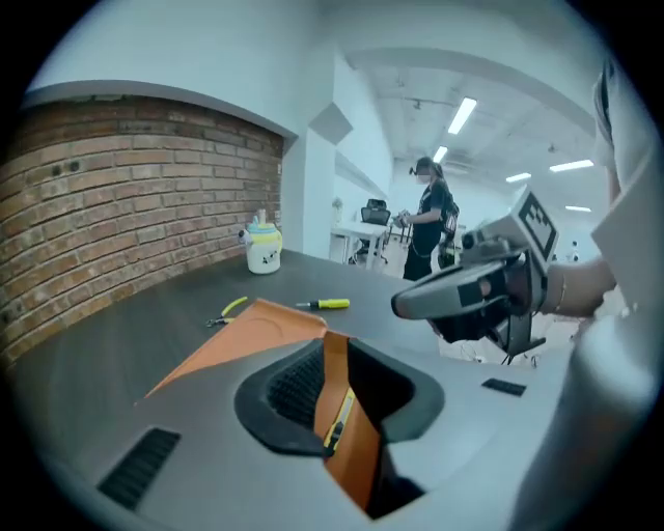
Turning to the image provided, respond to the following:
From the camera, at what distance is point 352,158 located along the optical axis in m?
1.57

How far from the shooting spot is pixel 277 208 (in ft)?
3.28

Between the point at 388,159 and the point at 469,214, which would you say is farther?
the point at 469,214

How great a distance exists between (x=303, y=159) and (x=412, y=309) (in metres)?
1.03

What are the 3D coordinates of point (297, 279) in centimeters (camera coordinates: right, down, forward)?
(-11.8, 5.3, 51.2)

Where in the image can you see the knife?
(339, 423)

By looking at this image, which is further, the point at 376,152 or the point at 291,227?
the point at 376,152

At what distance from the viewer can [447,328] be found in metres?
0.13

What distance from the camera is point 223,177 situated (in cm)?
61.2

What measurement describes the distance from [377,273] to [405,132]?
4439mm

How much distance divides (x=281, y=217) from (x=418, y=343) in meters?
1.05

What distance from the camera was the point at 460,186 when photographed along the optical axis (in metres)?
4.03

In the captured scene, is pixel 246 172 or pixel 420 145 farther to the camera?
pixel 420 145

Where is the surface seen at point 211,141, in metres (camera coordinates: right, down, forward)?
(-0.545, -0.549, 0.487)

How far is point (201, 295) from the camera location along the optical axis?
1.187 feet

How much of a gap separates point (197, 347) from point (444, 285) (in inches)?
15.24

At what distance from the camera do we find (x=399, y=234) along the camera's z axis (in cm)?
483.7

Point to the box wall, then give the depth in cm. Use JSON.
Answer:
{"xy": [259, 333], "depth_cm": 20.8}

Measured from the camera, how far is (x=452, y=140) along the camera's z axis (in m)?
2.83
